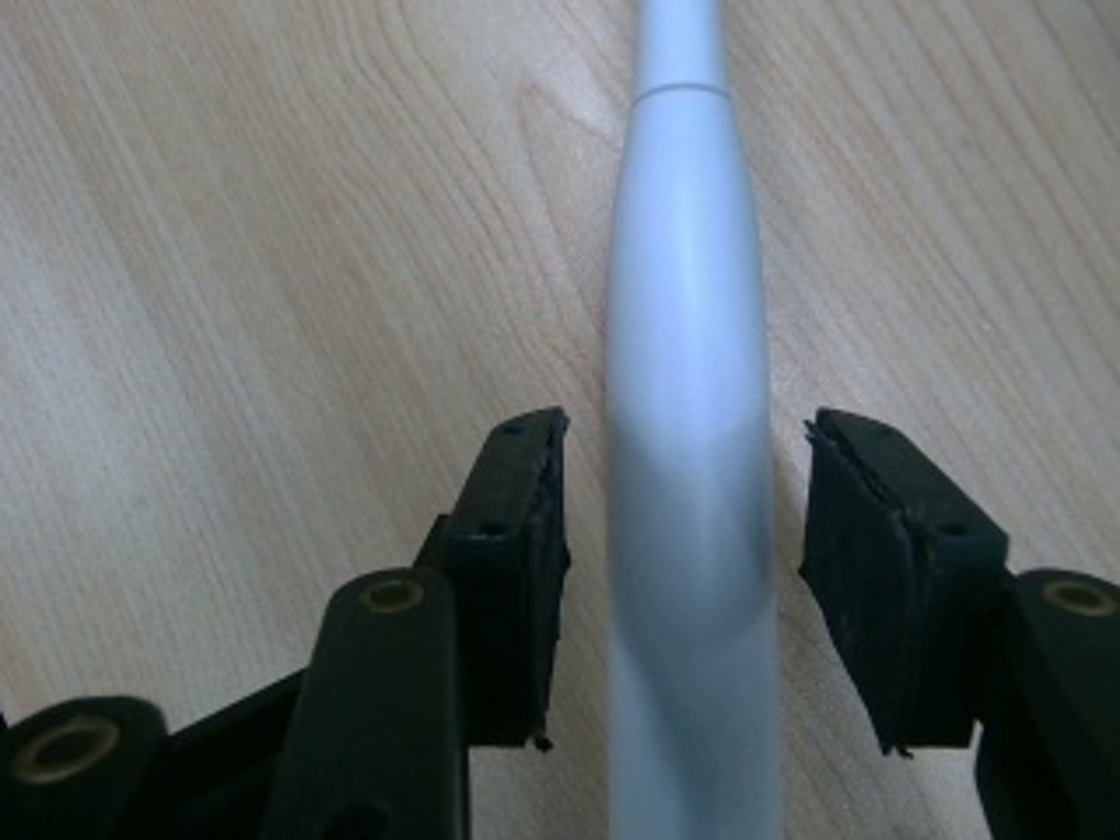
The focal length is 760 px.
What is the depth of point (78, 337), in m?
0.13
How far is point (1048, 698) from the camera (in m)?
0.06
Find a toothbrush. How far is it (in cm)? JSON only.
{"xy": [694, 698], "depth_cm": 9.0}
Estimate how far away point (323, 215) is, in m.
0.13
